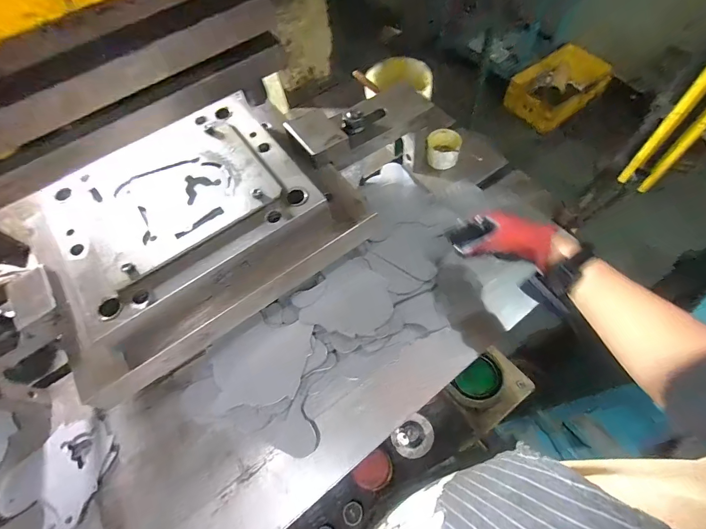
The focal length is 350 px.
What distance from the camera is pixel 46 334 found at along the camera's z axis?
1.606ft

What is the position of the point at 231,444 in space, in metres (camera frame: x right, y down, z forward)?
(-0.181, 0.270, 0.534)

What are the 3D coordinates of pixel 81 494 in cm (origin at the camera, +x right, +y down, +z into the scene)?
(-38.3, 32.6, 51.6)

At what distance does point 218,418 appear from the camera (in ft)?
1.81

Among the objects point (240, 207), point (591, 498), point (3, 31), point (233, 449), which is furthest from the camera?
point (233, 449)

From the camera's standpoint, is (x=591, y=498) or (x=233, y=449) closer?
(x=591, y=498)

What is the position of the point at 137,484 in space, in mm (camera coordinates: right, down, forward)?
(-308, 316, 520)

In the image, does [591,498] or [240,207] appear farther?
[240,207]

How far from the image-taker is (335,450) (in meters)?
0.52

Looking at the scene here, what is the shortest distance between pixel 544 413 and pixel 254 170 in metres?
0.86

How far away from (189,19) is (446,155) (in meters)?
0.54

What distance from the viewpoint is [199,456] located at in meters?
0.53

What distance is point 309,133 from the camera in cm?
55.8

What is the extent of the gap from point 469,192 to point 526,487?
1.868 ft

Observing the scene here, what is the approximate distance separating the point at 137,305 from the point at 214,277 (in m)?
0.09

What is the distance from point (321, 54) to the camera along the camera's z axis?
2.736 ft

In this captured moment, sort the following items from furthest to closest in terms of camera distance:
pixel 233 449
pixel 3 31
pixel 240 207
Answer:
pixel 233 449 > pixel 240 207 > pixel 3 31

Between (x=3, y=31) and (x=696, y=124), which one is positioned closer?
(x=3, y=31)

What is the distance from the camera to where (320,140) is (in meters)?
0.55

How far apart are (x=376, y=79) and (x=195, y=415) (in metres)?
0.73

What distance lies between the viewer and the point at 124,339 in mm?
434

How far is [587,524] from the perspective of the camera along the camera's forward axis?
174 mm

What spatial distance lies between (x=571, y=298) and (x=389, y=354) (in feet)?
0.89
